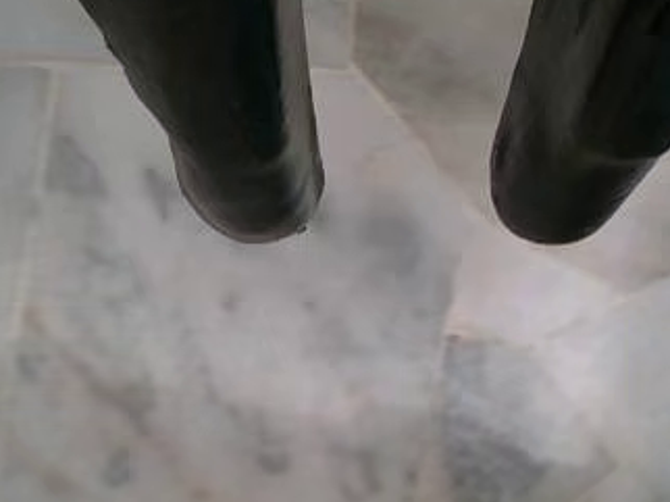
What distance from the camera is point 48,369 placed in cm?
66.5

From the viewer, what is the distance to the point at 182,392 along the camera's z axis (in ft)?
2.185

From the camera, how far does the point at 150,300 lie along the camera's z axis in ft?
2.176

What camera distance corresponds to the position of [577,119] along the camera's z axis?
7.1 centimetres

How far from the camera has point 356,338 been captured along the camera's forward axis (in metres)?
0.664

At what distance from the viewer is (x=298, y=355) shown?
66.5 cm

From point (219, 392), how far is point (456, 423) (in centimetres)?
19.0

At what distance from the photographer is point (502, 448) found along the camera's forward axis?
0.679m

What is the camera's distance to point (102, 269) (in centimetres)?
66.2

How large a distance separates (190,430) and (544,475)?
0.949 ft

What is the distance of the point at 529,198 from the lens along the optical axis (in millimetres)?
92

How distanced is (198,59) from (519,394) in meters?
0.645

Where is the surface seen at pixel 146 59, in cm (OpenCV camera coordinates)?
(-1.4, -1.4, 6.3)

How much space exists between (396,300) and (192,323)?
0.523 ft

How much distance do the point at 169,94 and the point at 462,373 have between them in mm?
624

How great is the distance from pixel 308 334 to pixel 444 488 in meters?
0.169

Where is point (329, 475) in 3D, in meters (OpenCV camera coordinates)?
(-0.003, 0.179, 0.673)

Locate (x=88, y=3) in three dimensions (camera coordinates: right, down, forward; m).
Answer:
(-0.018, -0.018, 0.064)
